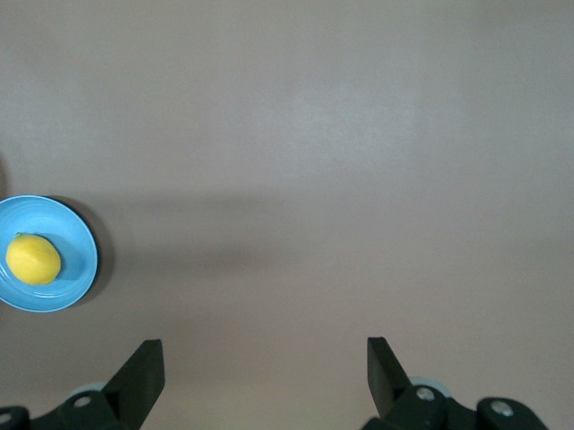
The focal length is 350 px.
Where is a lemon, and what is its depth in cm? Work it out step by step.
Pixel: (33, 260)
Edges: (11, 243), (55, 276)
Apparent size = √((55 − 11)² + (276 − 243)²) = 55 px
Real size ≈ 8.0 cm
Depth = focal length × real size / apparent size = 350 × 8.0 / 55 = 50.9 cm
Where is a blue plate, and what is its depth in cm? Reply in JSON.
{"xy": [80, 269], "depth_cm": 58.5}
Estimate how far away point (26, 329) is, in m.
0.611
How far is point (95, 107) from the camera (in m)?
0.553
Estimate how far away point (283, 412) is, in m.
0.645
